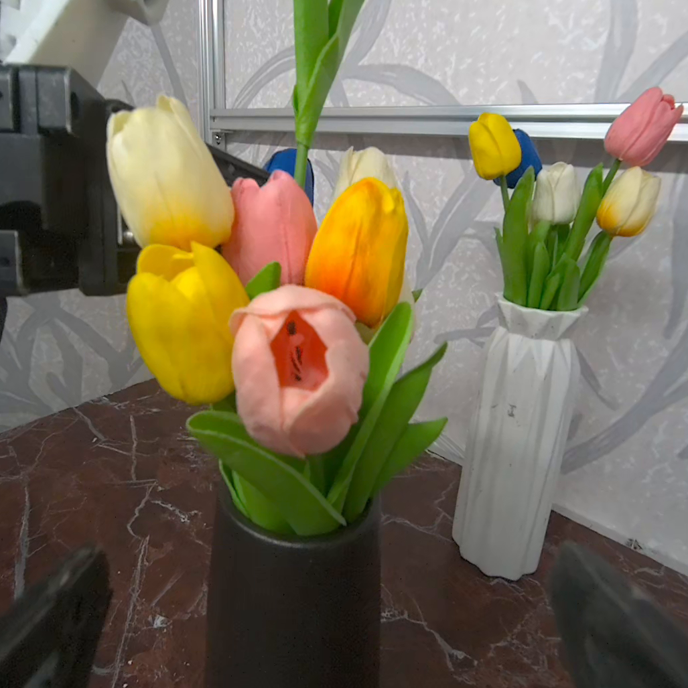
Question: Suppose someone insists the white vase at (517, 436) is not closer to the camera than the black vase at (294, 593). Are they wrong or right?
Answer: right

Question: To get the black vase at (294, 593) sliding away from the white vase at (517, 436), which side of it do I hit, right or left, camera view?
Answer: right

Question: Putting the white vase at (517, 436) and the black vase at (294, 593) in a lunchbox without changing their sideways order in the image, on which side does the black vase at (294, 593) end up: right or left?
Answer: left

Question: With two side-by-side cameras at this spot, which would have the bigger pixel offset between views: the white vase at (517, 436) or the black vase at (294, 593)?
Answer: the black vase

